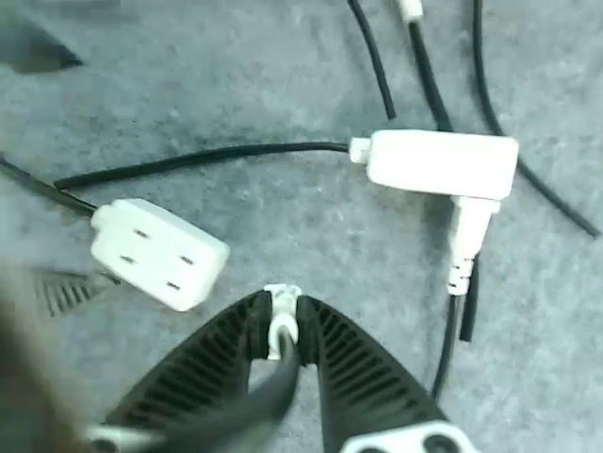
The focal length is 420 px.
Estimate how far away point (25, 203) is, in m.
0.191
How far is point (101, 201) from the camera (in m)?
0.188
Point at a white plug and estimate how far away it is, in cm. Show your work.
Location: (168, 259)
Edge pixels: (92, 216), (213, 284)
Size in the image = √((213 − 92)² + (284 − 216)²) = 139 px
Actual size ≈ 5.7 cm
Distance = focal length × actual size ÷ size in the image = 420 × 5.7 ÷ 139 = 17.2 cm
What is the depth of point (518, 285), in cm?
17.7
